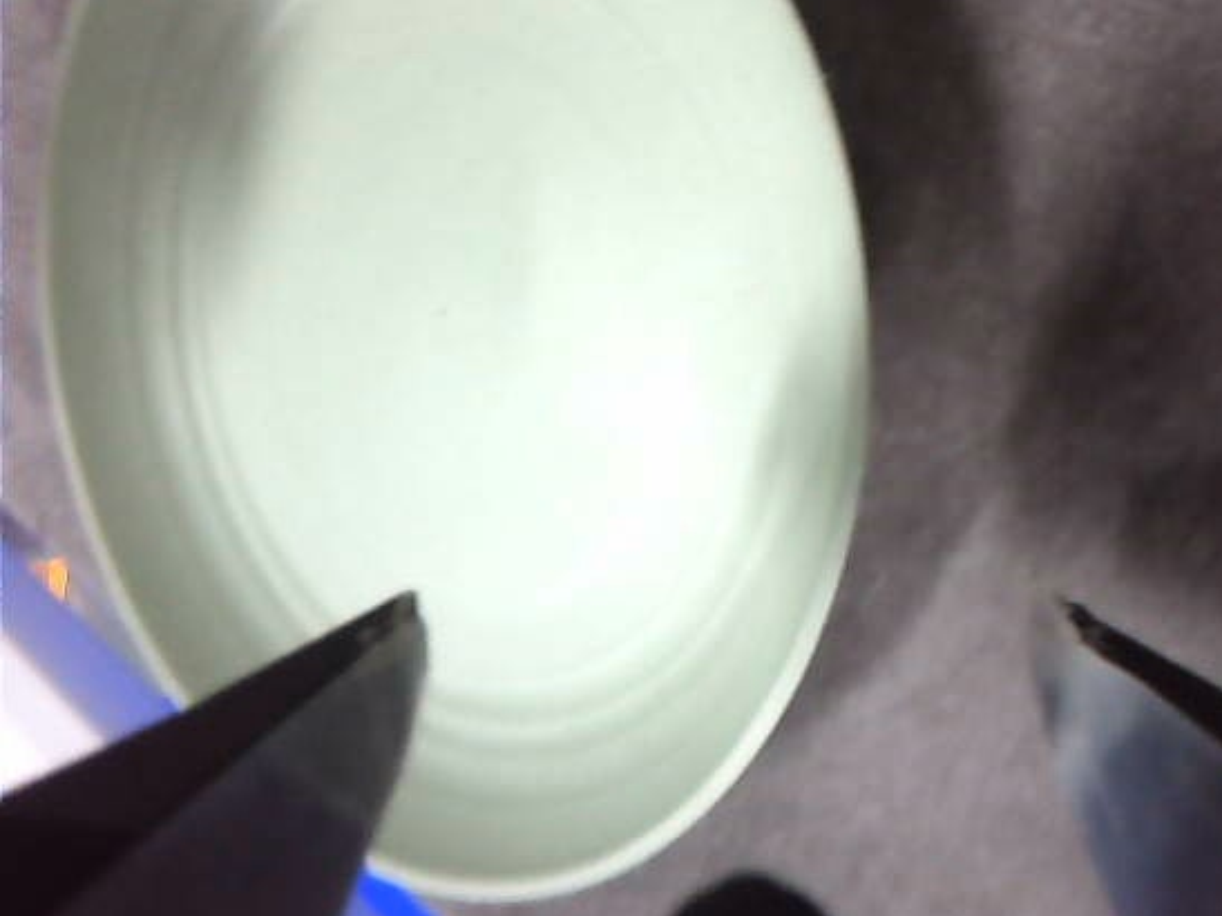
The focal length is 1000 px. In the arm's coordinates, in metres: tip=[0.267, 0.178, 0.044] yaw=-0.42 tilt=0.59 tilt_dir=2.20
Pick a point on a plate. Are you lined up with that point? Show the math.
Plate: pixel (454, 275)
Going straight down, the gripper lands at: (795, 587)
Gap right in the image ≈ -0.076 m
Gap up in the image ≈ 0.048 m
Image right, in the arm's axes = (cos(yaw), sin(yaw)) = (cos(-0.42), sin(-0.42)) = (0.913, -0.408)
Image up, in the arm's axes = (-sin(yaw), cos(yaw)) = (0.408, 0.913)
Move = gap right × image right + gap up × image up = -0.076 × (0.913, -0.408) + 0.048 × (0.408, 0.913) = (-0.050, 0.075) m
Goal = tip + move = (0.267, 0.178) + (-0.050, 0.075) = (0.217, 0.253) m
Distance to move = √((-0.050)² + 0.075²) = 0.090 m
Lined up (within 0.02 m)? 0.090 ≥ 0.02, so no
